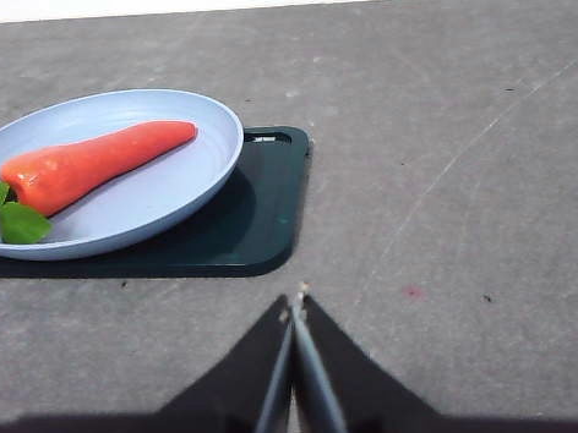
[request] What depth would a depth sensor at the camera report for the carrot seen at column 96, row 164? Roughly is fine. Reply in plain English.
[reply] The carrot seen at column 96, row 164 has a depth from the camera of 37 centimeters.
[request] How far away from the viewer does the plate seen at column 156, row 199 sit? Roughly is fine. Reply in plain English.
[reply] From the viewpoint of this photo, the plate seen at column 156, row 199 is 37 centimeters away.
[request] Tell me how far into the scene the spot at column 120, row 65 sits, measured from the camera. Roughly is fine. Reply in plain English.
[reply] The depth of the spot at column 120, row 65 is 60 centimeters.
